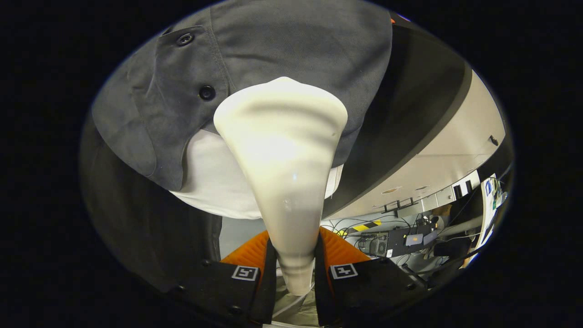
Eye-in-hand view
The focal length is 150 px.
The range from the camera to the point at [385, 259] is 6.3 cm.
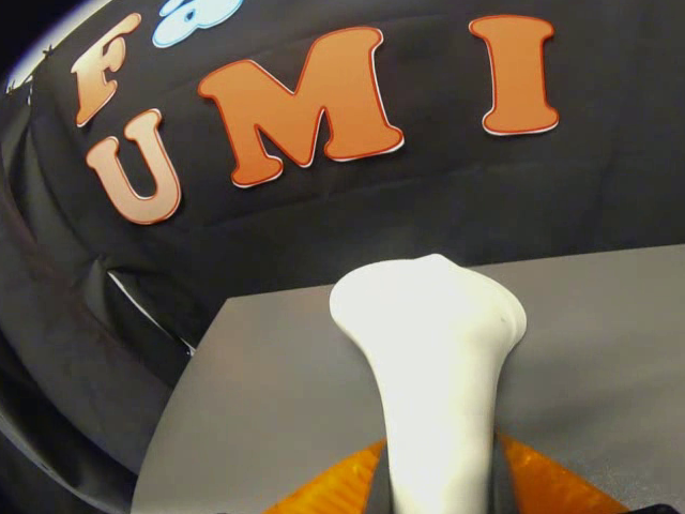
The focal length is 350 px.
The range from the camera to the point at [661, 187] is 63.5 cm.
